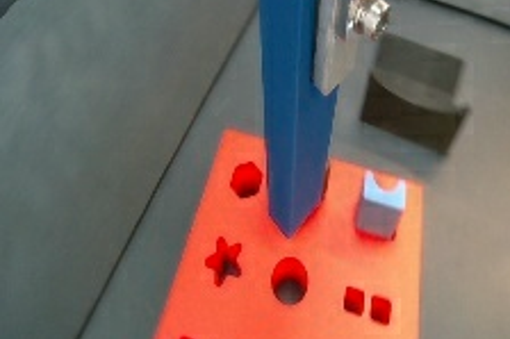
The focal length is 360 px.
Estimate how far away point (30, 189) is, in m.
0.348
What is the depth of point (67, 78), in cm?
38.3
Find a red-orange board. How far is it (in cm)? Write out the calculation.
Pixel: (349, 337)
Endpoints: (179, 269), (420, 275)
Size in pixels = √((420 − 179)² + (275 − 269)²) = 241 px
Real size ≈ 23.6 cm
Distance from the camera = focal length × real size ÷ size in pixels = 360 × 23.6 ÷ 241 = 35.3 cm
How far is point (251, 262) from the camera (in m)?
0.352
